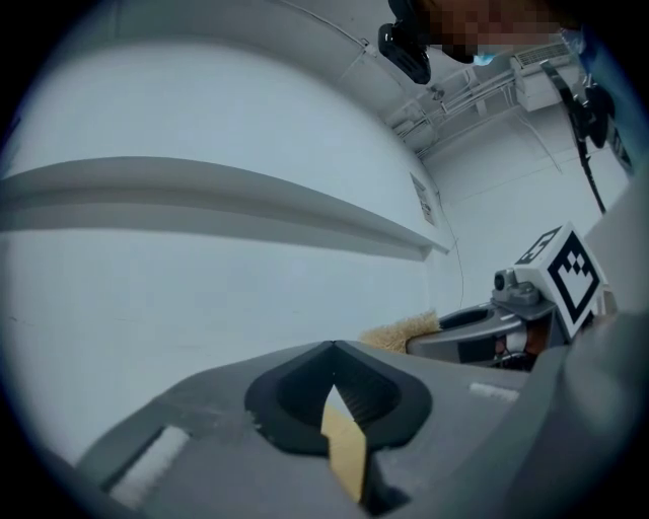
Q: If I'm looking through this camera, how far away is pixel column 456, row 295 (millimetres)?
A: Pixel column 456, row 295 is at a depth of 1514 mm.
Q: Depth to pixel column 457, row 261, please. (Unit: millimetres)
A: Along the camera's viewing axis, pixel column 457, row 261 is 1591 mm out.
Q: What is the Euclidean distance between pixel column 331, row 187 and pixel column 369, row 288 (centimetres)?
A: The actual distance between pixel column 331, row 187 and pixel column 369, row 288 is close to 53.1 cm.
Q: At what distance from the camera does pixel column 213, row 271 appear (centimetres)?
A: Pixel column 213, row 271 appears at a camera distance of 40.9 cm.
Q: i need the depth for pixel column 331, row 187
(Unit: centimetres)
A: The range from the camera to pixel column 331, row 187 is 54.6 cm.
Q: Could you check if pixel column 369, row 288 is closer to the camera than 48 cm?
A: No
